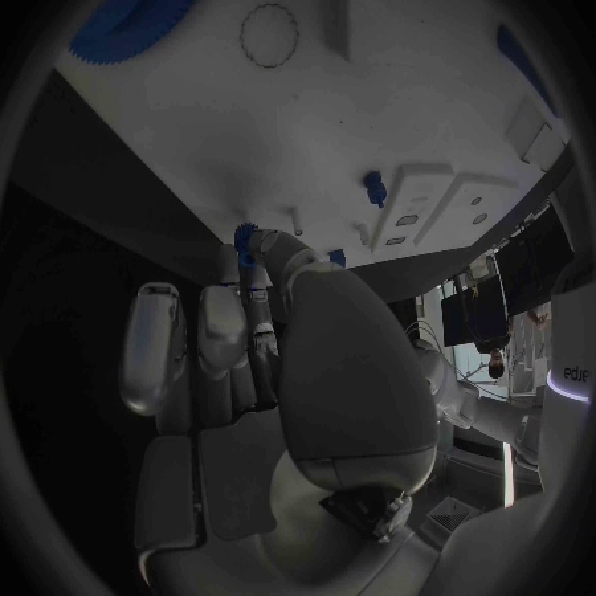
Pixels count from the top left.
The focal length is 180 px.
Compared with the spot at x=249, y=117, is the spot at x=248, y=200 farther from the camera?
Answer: yes
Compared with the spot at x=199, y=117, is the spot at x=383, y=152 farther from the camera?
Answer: yes
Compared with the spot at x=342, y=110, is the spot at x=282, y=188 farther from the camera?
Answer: yes
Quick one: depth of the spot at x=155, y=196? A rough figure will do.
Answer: About 10 cm from the camera.
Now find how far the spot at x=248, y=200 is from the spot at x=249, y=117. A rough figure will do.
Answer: About 6 cm.
